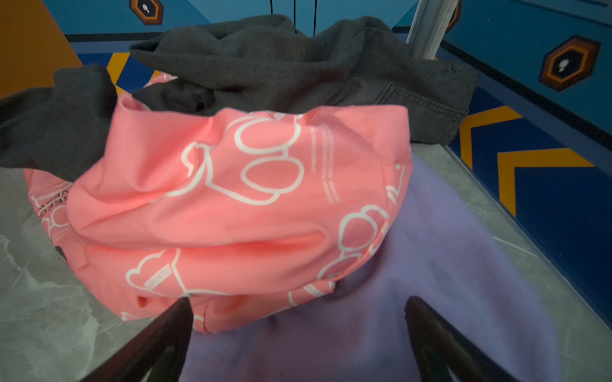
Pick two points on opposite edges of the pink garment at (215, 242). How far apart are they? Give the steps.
Physical span ≈ 11.4 cm
Opposite edges: (211, 332), (221, 110)
Span in the image = sqrt((221 - 211)^2 + (332 - 110)^2) = 222 px
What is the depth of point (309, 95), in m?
0.169
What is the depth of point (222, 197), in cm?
8.6
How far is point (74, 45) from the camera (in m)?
0.341
